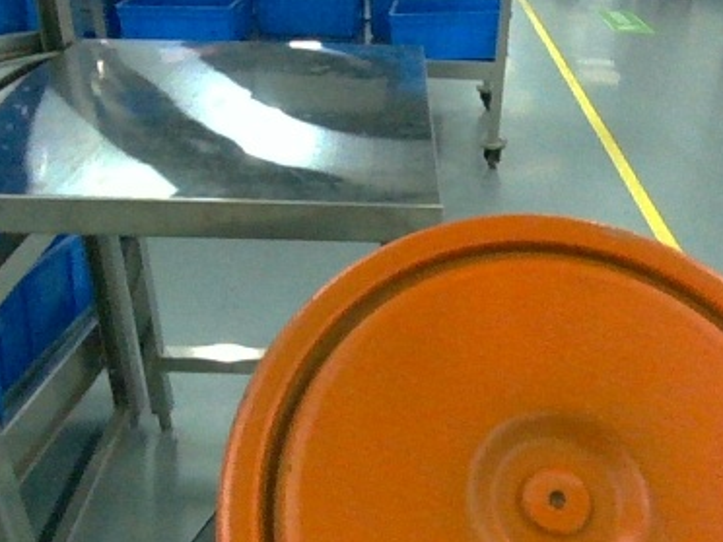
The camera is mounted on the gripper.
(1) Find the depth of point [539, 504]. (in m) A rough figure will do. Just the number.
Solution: 0.07
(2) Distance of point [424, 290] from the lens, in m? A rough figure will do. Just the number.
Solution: 0.07
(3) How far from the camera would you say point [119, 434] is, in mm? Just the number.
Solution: 1499
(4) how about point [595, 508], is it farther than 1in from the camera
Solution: yes
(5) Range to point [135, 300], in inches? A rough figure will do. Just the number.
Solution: 56
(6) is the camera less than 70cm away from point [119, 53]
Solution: no
